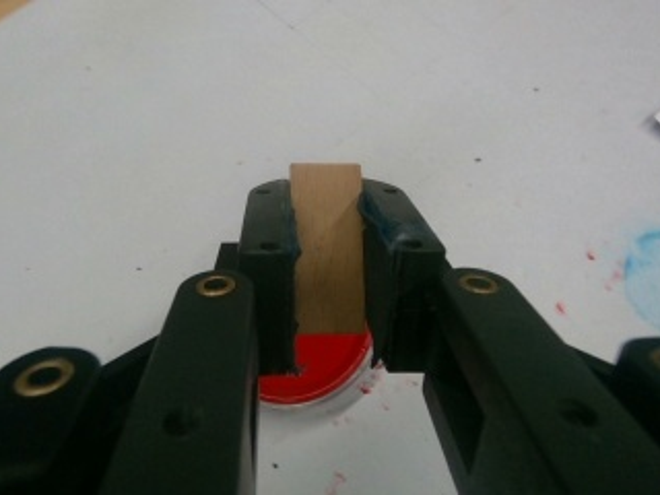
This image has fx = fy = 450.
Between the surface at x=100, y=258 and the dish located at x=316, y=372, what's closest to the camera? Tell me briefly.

The dish located at x=316, y=372, I think.

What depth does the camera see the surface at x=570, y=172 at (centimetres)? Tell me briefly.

22.6 cm from the camera.

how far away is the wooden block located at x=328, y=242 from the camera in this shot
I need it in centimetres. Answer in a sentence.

Its depth is about 10.2 cm.

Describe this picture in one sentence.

A black gripper holds a light brown wooden block above a round red object on a white surface marked with red and blue stains.

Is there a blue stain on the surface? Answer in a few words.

Yes, there is.

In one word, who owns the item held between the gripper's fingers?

Unknown

